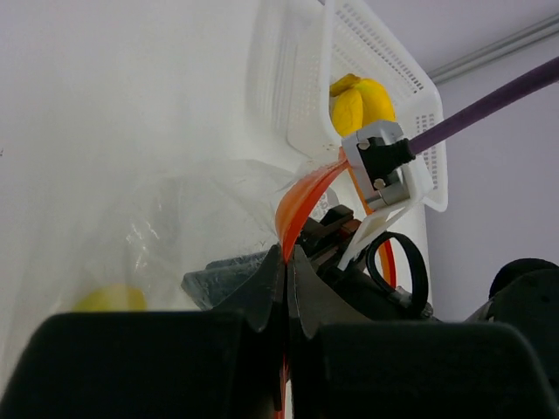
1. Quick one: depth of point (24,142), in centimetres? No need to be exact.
about 28 centimetres
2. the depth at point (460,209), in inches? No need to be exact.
about 30 inches
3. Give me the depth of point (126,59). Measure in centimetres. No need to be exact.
about 35 centimetres
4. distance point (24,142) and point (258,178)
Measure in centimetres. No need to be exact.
about 25 centimetres
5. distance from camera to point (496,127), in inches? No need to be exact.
about 29 inches
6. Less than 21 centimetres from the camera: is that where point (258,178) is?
nope
